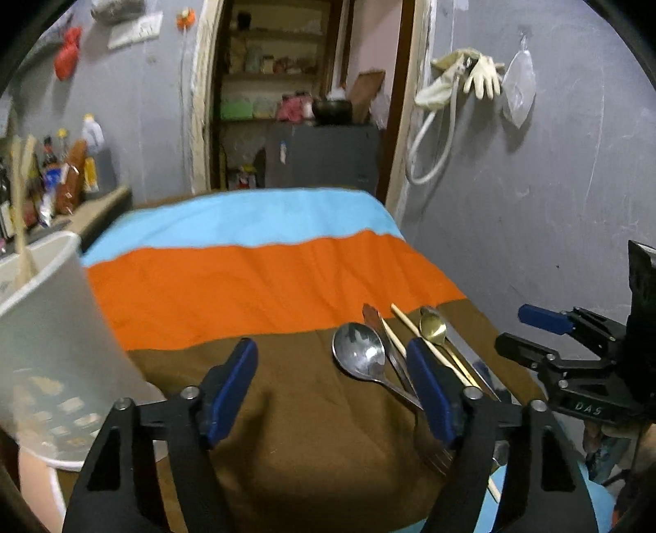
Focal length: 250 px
Question: Please determine how far apart the striped cloth at (263, 287) and pixel (397, 401) are. [cm] Number only.
Answer: 16.1

Question: Where along the depth axis is the striped cloth at (263, 287), counting from the camera (cm)? Number only.
Answer: 24.2

Question: Which is nearer to us in this shot, pixel (312, 444) or the silver spoon at (361, 357)?
Answer: pixel (312, 444)

